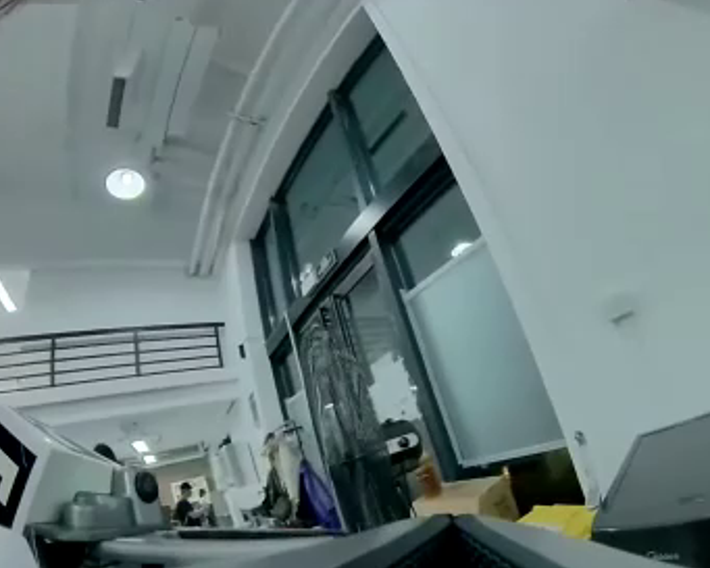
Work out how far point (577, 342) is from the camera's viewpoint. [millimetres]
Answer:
900 millimetres
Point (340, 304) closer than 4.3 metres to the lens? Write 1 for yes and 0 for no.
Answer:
1
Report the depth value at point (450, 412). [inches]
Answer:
69.1 inches
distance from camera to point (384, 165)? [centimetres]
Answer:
266.6 centimetres
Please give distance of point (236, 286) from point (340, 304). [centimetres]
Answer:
238.1 centimetres
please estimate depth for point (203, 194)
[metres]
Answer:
4.685 metres
